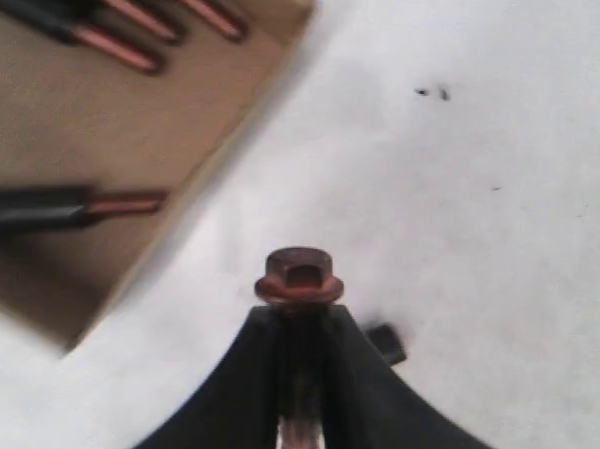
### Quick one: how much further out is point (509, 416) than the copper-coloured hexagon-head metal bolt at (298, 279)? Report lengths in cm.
15.4

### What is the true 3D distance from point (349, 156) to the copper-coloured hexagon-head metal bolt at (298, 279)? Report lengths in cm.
13.9

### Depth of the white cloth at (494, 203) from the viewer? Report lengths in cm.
24.3

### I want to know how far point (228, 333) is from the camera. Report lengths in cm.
24.1

